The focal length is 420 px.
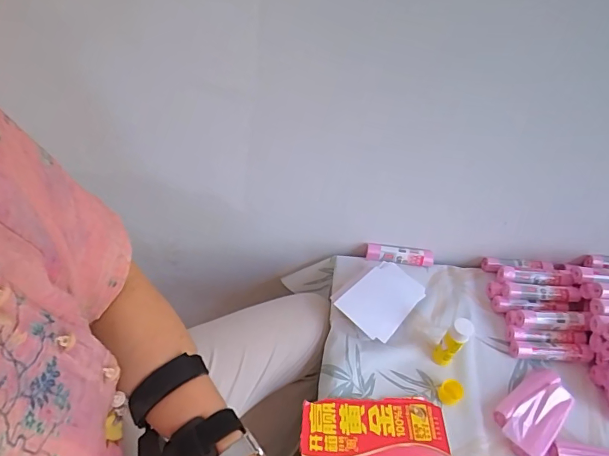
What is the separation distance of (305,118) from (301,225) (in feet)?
0.80

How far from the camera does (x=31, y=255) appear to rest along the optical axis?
0.23m

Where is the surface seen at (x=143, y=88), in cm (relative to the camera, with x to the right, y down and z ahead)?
(-24.4, -21.3, 63.4)

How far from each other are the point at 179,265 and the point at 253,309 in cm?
24.5

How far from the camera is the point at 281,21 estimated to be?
16.30 inches

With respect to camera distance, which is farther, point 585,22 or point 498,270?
point 498,270

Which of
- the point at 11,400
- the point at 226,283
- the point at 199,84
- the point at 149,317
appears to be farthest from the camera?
the point at 226,283

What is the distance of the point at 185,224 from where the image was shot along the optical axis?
2.596 feet

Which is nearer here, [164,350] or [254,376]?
[164,350]

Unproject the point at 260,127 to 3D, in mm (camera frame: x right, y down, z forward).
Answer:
(-65, -147, 609)

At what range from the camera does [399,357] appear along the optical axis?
651 mm

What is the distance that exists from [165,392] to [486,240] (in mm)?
614

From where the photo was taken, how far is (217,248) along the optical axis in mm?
814

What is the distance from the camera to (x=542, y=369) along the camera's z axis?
65.0cm

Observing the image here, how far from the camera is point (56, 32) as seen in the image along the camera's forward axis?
0.61m

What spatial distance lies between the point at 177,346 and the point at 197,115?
1.279ft

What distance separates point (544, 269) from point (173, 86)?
68.8 cm

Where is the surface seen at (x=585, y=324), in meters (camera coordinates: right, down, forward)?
(0.448, 0.155, 0.666)

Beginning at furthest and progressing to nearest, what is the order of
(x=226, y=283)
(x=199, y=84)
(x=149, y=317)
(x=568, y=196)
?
(x=226, y=283) > (x=568, y=196) > (x=199, y=84) > (x=149, y=317)

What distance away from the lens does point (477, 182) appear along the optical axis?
26.17 inches

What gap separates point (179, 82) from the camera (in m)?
0.60

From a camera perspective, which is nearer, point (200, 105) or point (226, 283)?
point (200, 105)

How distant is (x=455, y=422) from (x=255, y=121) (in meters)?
0.52
